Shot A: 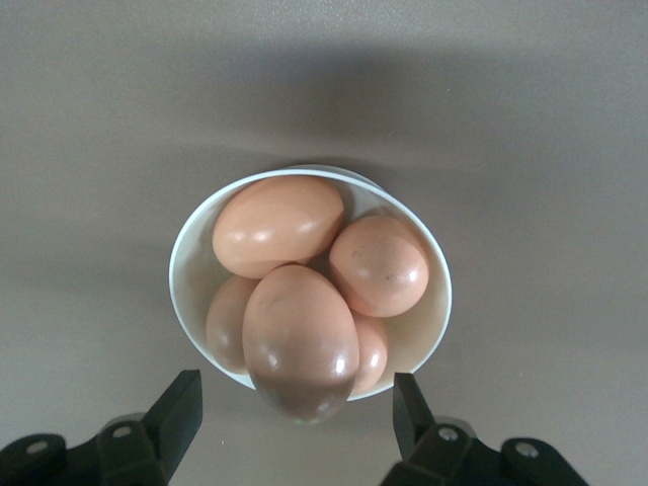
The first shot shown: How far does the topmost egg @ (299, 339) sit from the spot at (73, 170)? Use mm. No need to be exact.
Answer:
146mm
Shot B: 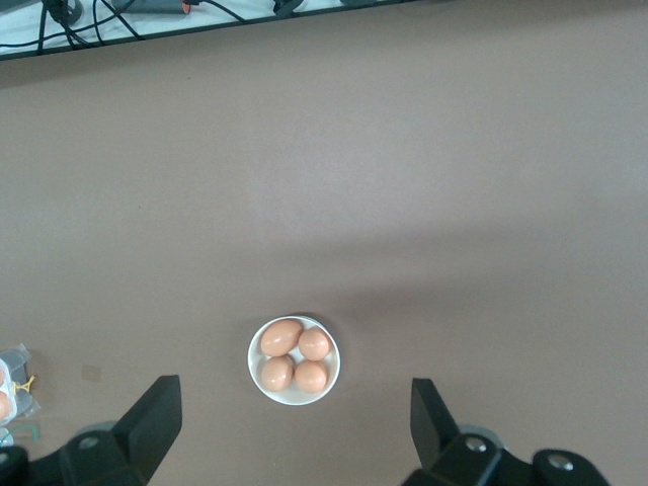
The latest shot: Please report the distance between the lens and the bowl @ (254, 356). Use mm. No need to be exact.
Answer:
518mm
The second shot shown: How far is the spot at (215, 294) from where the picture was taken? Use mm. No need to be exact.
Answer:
550mm
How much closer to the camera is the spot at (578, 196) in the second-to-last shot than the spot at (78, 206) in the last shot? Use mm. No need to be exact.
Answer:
375mm
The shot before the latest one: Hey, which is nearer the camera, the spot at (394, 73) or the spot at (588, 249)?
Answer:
the spot at (394, 73)
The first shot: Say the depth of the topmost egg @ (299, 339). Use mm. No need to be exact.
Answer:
142mm
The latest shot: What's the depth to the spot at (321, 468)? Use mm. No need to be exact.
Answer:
562mm
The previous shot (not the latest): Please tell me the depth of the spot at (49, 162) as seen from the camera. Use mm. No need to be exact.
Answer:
193mm
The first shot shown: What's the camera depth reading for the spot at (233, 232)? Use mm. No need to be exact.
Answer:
159mm
